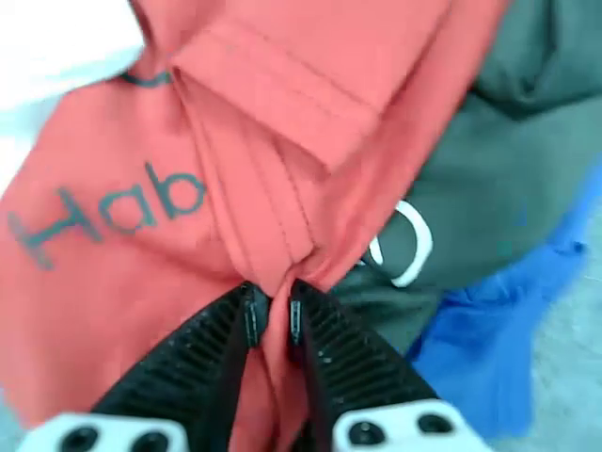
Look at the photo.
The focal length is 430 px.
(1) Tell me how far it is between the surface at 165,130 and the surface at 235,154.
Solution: It comes to 2.4 cm.
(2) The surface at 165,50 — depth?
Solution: About 13.5 cm from the camera.
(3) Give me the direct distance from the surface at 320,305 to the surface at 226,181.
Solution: 4.9 cm
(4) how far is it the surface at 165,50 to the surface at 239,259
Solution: They're about 7.0 cm apart.
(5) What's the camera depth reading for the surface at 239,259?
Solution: Around 13.7 cm.
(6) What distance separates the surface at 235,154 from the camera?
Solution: About 13.6 cm.
